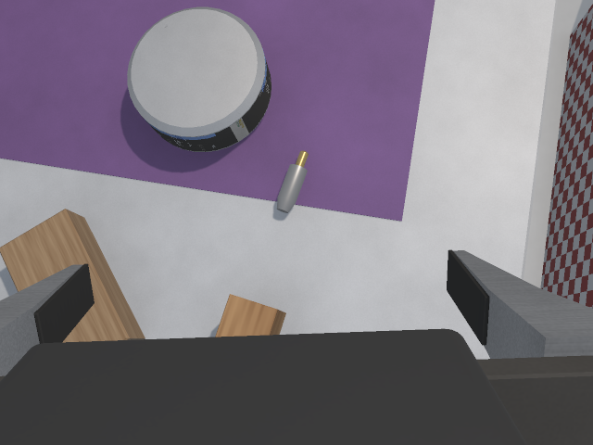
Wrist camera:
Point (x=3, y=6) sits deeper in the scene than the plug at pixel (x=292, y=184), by 61 mm.
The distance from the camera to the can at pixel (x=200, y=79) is 321 mm.
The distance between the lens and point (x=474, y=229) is 323 mm.
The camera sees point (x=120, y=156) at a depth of 354 mm.
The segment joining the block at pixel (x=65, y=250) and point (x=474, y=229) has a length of 241 mm.
